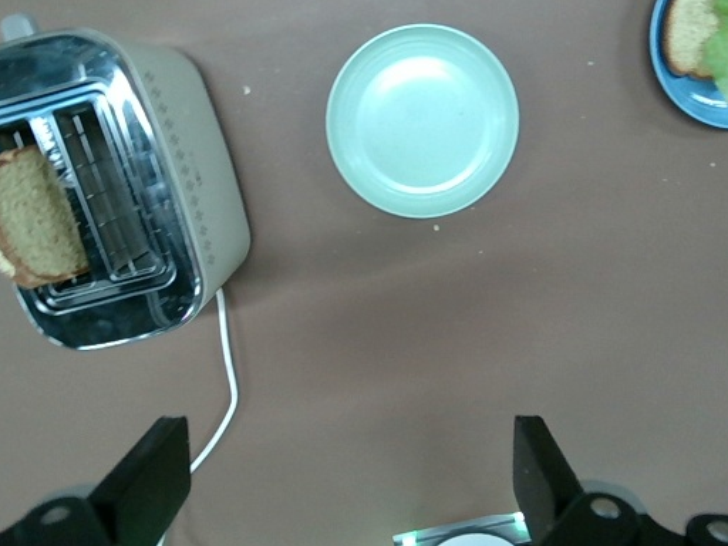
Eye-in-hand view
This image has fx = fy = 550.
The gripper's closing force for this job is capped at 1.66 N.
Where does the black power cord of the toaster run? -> The cord is white, not black.
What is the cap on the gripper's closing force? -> The closing force is capped at 1.66 N.
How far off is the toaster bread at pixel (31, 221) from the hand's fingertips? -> about 37 cm
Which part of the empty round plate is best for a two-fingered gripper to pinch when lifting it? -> Rim
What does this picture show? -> A toaster holding a slice of bread sits on a brown surface near an empty mint-green plate and a blue plate with bread and something green on it, with dark gripper fingers at the bottom edge.
